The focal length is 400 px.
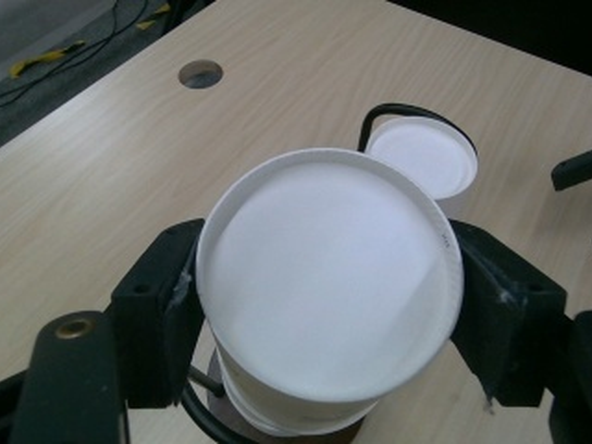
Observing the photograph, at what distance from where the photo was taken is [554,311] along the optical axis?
0.228 ft

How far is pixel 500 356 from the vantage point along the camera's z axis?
7.4 centimetres

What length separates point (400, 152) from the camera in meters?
0.203

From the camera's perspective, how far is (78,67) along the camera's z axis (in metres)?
1.387

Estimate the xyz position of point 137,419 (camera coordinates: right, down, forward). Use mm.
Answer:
(-103, 129, 257)

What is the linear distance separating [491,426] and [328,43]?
41.1cm

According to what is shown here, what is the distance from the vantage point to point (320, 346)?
7.8 cm

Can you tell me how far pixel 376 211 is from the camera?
0.297ft

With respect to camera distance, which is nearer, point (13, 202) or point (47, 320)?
point (47, 320)

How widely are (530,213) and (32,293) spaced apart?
1.358ft

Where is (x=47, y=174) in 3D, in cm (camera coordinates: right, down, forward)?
(-23.0, -4.4, 36.0)

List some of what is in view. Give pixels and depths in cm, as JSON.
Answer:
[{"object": "top cup", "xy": [330, 282], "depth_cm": 8.4}]

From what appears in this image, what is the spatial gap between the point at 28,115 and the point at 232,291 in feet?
4.903

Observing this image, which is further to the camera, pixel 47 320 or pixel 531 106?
pixel 531 106

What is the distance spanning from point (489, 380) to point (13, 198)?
39.7cm

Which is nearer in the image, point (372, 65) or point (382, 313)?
point (382, 313)

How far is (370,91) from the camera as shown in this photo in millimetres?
430

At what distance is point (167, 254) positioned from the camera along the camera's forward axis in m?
0.083
